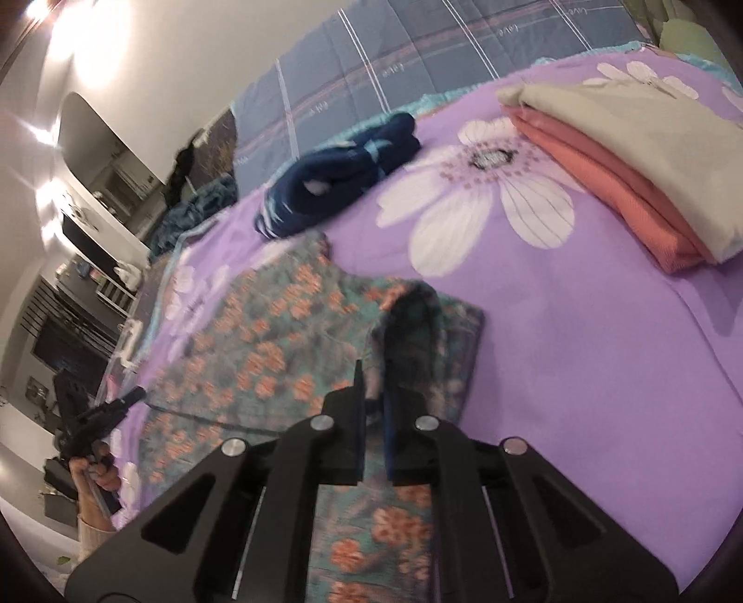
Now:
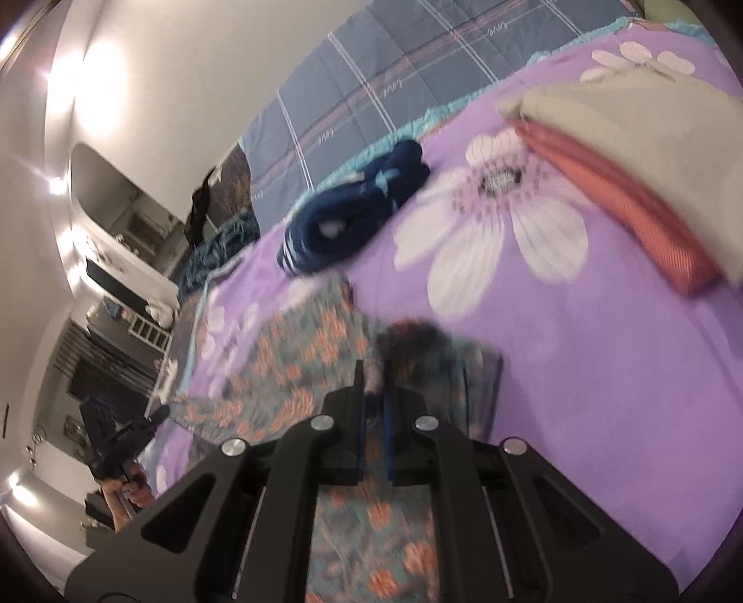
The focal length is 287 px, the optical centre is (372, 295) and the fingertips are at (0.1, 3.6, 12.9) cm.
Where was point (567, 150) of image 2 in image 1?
[562, 138]
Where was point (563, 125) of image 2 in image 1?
[562, 112]
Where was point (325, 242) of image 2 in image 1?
[309, 199]
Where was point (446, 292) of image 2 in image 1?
[428, 251]
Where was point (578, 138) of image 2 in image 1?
[577, 125]
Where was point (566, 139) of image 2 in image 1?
[563, 126]
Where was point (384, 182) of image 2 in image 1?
[374, 149]
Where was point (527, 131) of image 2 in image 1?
[524, 118]
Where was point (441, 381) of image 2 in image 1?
[420, 333]
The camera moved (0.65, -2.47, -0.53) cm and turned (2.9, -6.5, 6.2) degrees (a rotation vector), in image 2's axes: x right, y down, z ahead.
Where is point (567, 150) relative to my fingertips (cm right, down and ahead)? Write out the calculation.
Same point in image 1: (562, 138)
Lens distortion: too large to triangulate
Depth by eye: about 16.1 cm
Right of the camera: about 15.0 cm
Down from the camera: about -11.1 cm
From the fingertips = (right, down, depth) - fingertips = (15.0, -11.1, 16.1) - (0.1, 3.6, 12.9) = (14.9, -14.7, 3.2) cm
Between the fingers? no
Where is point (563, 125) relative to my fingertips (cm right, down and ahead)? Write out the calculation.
Same point in image 1: (562, 112)
Lens distortion: too large to triangulate
Depth by eye: about 14.3 cm
Right of the camera: about 13.6 cm
Down from the camera: about -12.1 cm
From the fingertips = (right, down, depth) - fingertips = (13.6, -12.1, 14.3) - (0.1, 3.6, 12.9) = (13.5, -15.7, 1.4) cm
Between the fingers? no
